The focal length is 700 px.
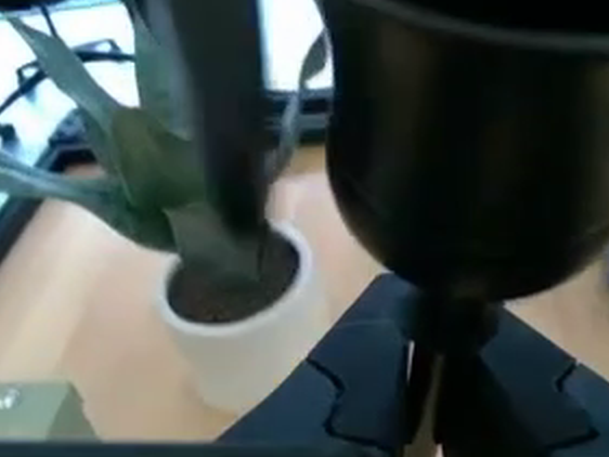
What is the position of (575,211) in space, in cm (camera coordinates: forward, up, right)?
(6.1, 0.2, 2.4)

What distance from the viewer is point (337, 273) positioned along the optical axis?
0.503m

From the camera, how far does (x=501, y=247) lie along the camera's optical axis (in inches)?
2.50

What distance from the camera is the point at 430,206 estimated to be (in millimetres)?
62

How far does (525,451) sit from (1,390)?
0.275m

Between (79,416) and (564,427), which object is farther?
(79,416)

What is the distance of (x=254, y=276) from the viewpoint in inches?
15.53

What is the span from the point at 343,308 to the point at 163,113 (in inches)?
9.23

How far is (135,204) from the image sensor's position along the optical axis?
0.319 m

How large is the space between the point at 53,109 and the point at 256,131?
2.941 meters

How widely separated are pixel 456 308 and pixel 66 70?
0.289m

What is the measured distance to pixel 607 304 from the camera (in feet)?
1.426

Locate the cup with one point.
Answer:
[549,27]

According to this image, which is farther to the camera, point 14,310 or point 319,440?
point 14,310

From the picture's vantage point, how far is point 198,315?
1.307ft

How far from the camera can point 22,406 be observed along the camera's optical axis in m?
0.285

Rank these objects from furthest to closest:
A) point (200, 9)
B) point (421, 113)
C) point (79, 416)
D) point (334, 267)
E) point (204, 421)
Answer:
point (334, 267) > point (204, 421) > point (79, 416) > point (200, 9) > point (421, 113)

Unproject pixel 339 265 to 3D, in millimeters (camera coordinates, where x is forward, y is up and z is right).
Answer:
(511, -26, 26)
